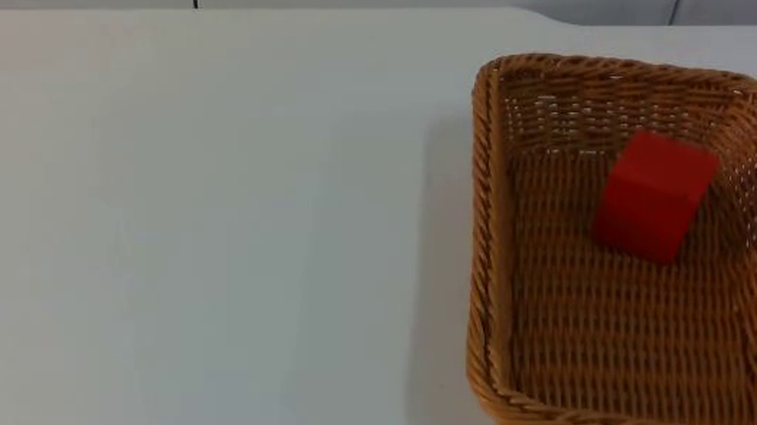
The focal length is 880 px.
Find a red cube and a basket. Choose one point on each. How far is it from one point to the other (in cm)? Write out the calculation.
Red cube: at (659, 180), depth ≈ 49.1 cm
Basket: at (610, 356), depth ≈ 48.1 cm
Gap in the image plane ≈ 10.1 cm
Depth gap = 49.1 − 48.1 = 1.0 cm
Total distance = √(gap in the image plane² + depth gap²) = √(10.1² + 1.0²) = 10.1 cm
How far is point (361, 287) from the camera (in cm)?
53.1
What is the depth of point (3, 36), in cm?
71.4
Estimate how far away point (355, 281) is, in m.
0.53
